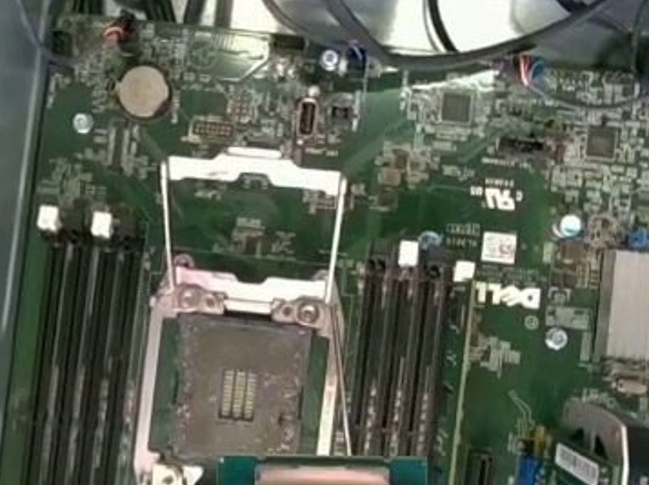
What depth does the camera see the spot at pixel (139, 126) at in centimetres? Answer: 28.5 centimetres or so.
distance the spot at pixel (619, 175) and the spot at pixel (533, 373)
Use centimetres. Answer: It comes to 8.5 centimetres.
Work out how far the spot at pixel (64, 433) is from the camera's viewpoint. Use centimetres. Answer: That's 27.4 centimetres.
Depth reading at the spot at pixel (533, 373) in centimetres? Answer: The spot at pixel (533, 373) sits about 28.7 centimetres away.
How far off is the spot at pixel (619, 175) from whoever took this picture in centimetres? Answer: It's about 29.2 centimetres away.
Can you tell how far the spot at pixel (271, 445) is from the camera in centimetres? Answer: Approximately 27.8 centimetres.
